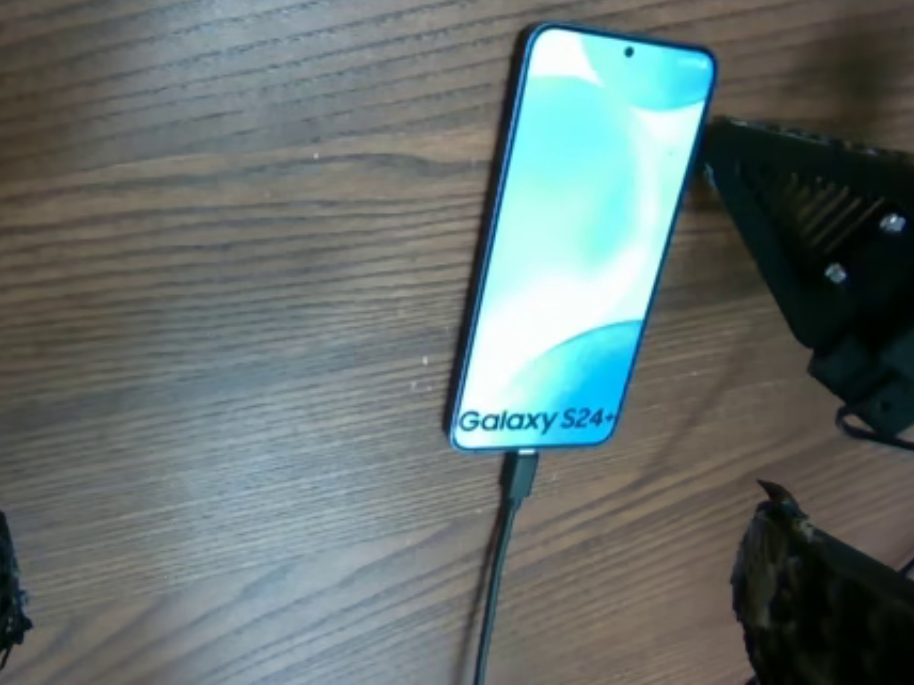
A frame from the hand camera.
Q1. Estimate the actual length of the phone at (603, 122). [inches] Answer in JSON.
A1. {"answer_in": 6.1}

